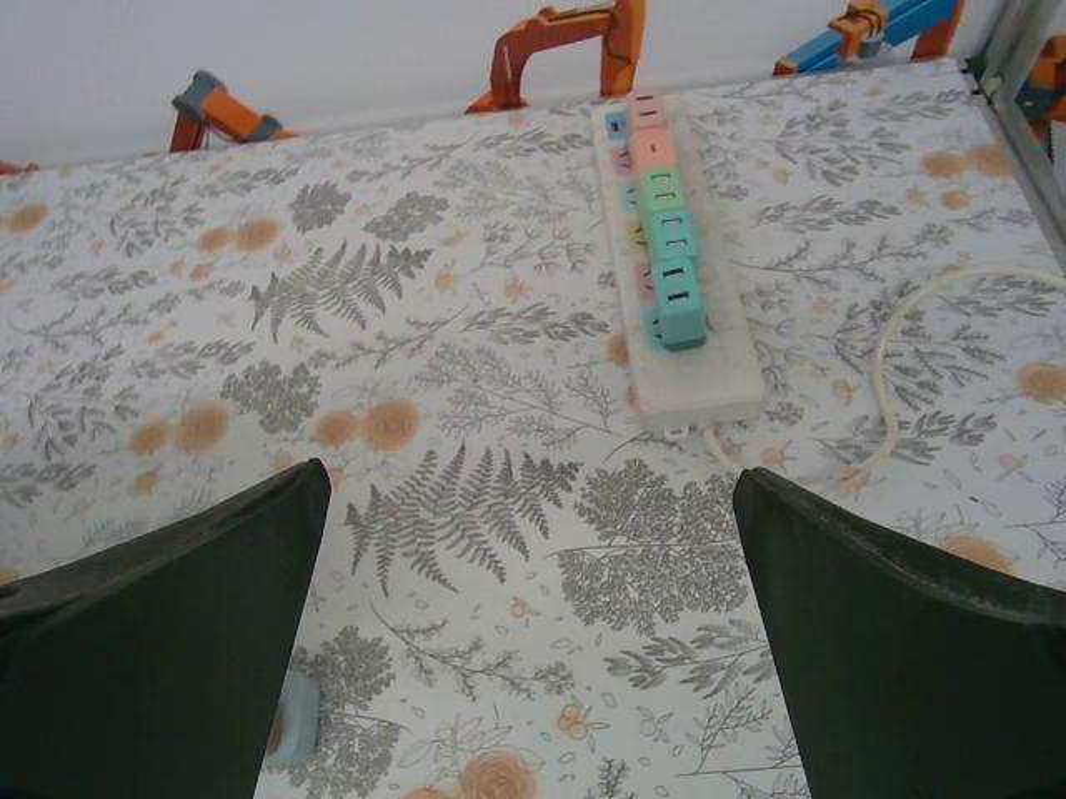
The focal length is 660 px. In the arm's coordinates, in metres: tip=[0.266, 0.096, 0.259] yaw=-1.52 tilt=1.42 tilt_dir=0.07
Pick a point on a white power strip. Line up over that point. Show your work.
White power strip: at (705, 383)
Where the gripper would land: (607, 666)
Offset right in the picture ~ 0.072 m
Offset up in the picture ~ 0.159 m
Picture right, in the arm's axes = (cos(yaw), sin(yaw)) = (cos(-1.52), sin(-1.52)) = (0.051, -0.999)
Picture up, in the arm's axes = (-sin(yaw), cos(yaw)) = (0.999, 0.051)
Move = offset right * picture right + offset up * picture up = 0.072 * (0.051, -0.999) + 0.159 * (0.999, 0.051) = (0.163, -0.064) m
New position = tip + move = (0.266, 0.096) + (0.163, -0.064) = (0.429, 0.032) m
Distance to move = sqrt(0.163**2 + (-0.064)**2) = 0.175 m
Lined up to begin with (within 0.02 m)? 0.175 >= 0.02, so no
